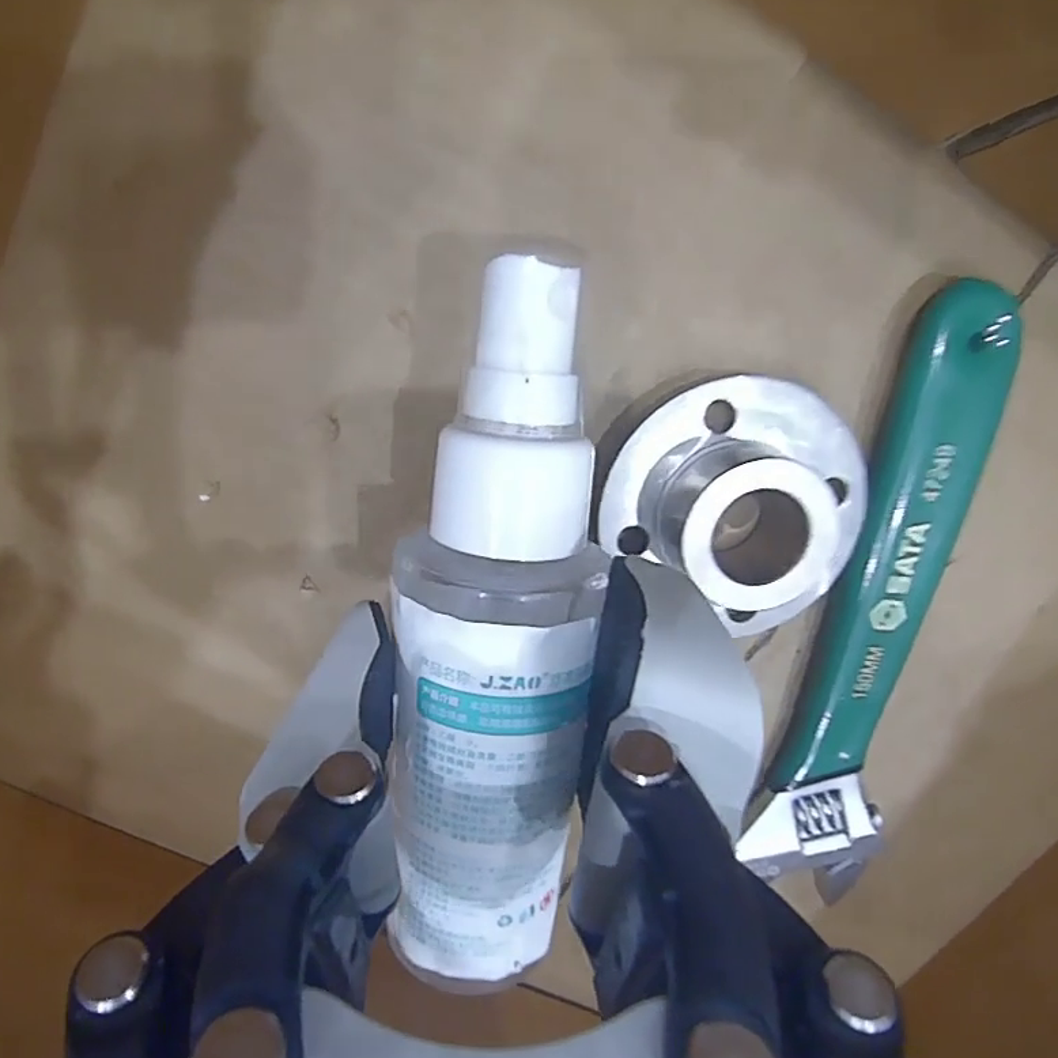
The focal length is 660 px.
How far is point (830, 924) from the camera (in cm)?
18.0
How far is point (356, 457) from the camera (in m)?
0.137
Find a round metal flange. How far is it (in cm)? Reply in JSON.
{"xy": [739, 480], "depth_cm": 11.9}
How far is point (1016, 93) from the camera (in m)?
0.097
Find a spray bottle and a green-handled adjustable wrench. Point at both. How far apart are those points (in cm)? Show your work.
Spray bottle: pixel (498, 590), depth ≈ 10.0 cm
Green-handled adjustable wrench: pixel (812, 815), depth ≈ 15.7 cm
Difference across the image ≈ 9.2 cm
Depth difference = 15.7 - 10.0 = 5.7 cm
Total distance = √(difference across the image² + depth difference²) = √(9.2² + 5.7²) = 10.8 cm
